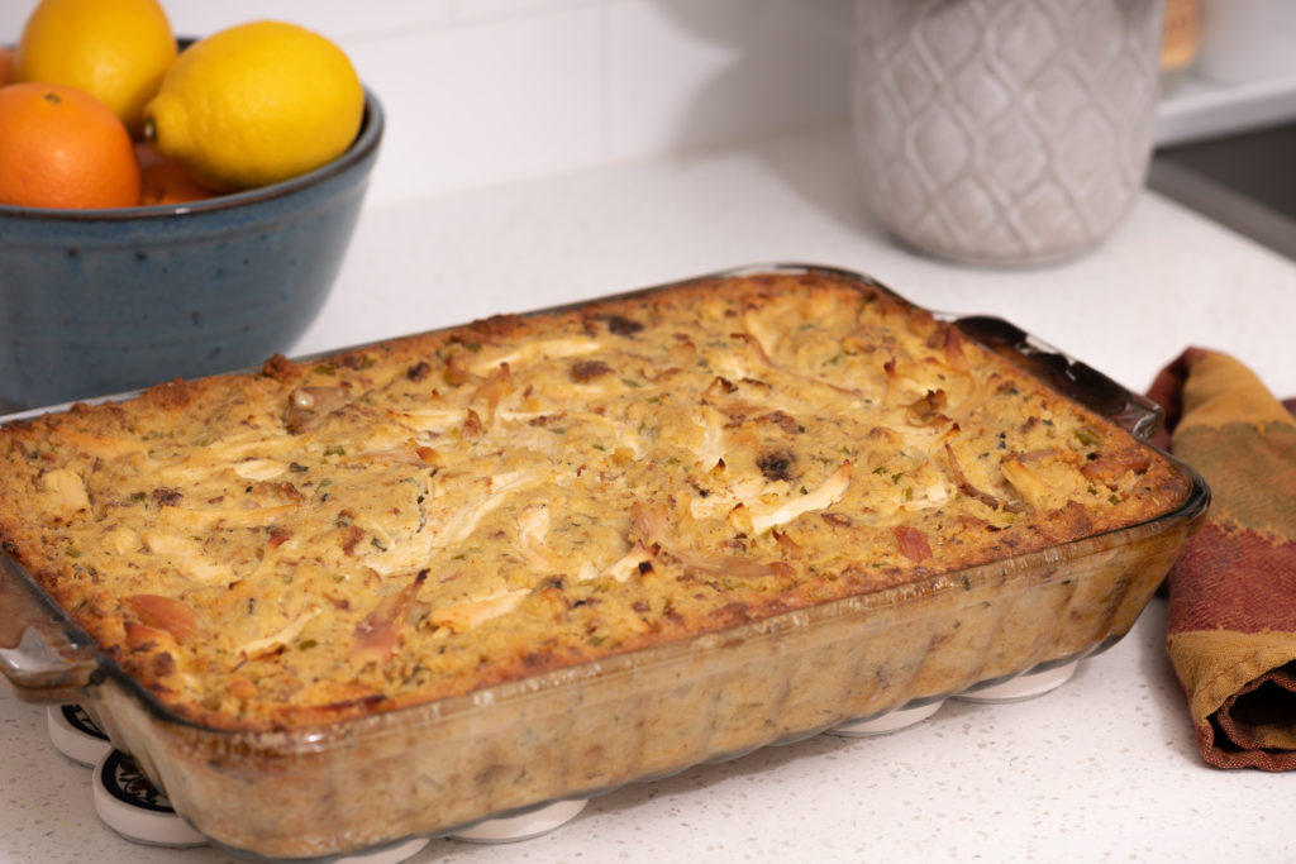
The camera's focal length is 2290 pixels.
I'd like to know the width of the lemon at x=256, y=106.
5.6 centimetres
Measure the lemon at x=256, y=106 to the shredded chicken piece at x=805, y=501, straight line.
24.5 centimetres
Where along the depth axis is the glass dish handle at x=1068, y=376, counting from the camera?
78.5 centimetres
